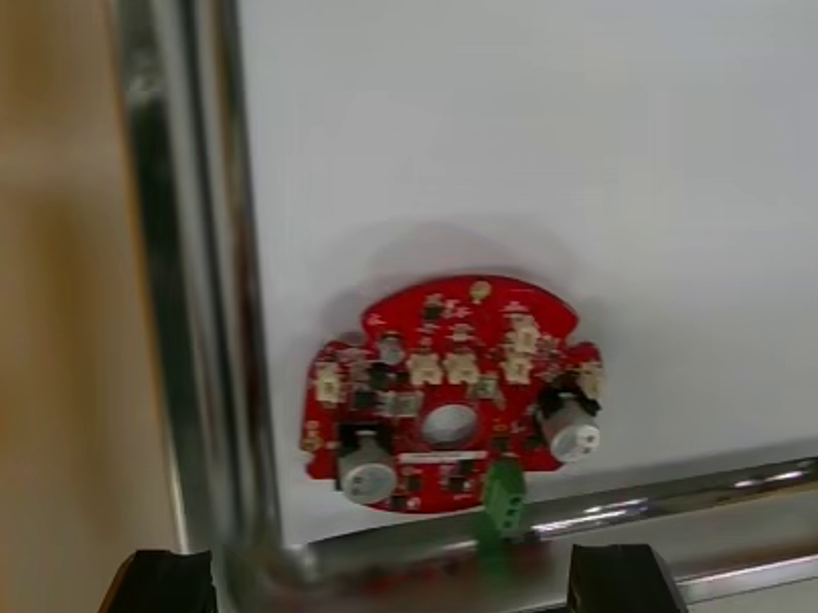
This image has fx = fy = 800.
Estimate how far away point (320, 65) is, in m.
0.213
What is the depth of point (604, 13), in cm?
22.5
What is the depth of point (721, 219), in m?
0.252
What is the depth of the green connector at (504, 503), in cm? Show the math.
True size ≈ 2.3 cm
Endpoints: (504, 460), (504, 535)
Size in the image = 535 - 460 = 75 px
Distance = focal length · true size / size in the image = 800 · 2.3 / 75 = 24.5 cm
